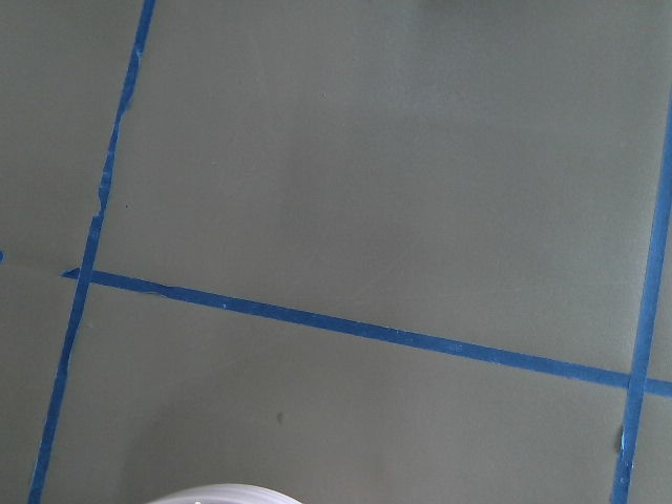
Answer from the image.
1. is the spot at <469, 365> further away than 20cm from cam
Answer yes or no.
yes
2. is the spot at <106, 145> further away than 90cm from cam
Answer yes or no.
no
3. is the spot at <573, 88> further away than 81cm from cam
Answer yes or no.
no
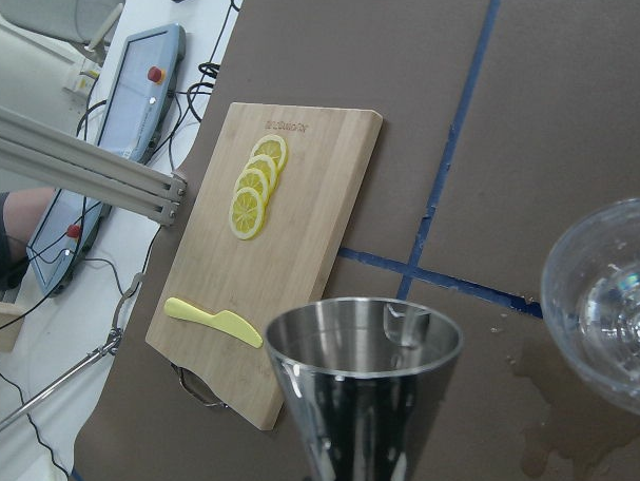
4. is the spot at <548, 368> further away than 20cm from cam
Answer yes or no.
yes
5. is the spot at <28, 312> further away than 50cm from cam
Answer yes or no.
yes
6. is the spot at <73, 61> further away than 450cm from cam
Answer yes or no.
no
